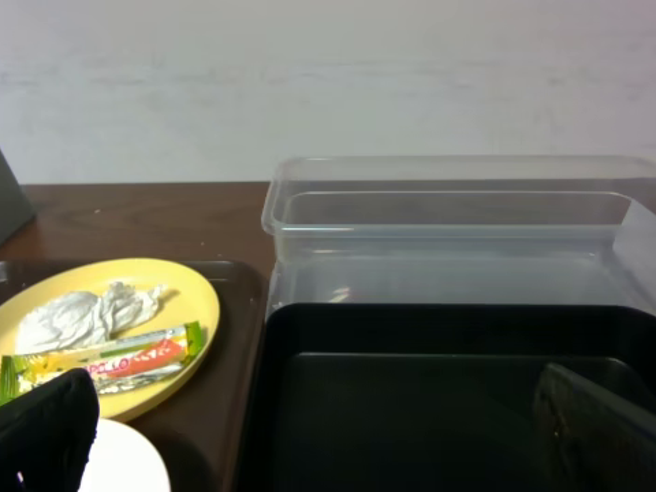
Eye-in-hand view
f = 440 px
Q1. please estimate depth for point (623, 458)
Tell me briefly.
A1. Measured from the camera, point (623, 458) is 69 mm away.

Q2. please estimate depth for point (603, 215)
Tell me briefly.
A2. Measured from the camera, point (603, 215) is 411 mm away.

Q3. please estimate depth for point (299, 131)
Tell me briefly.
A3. Measured from the camera, point (299, 131) is 588 mm away.

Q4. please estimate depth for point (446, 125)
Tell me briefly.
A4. Measured from the camera, point (446, 125) is 584 mm away.

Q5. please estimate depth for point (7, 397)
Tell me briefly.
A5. Measured from the camera, point (7, 397) is 275 mm away.

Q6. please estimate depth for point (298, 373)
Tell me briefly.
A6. Measured from the camera, point (298, 373) is 315 mm away.

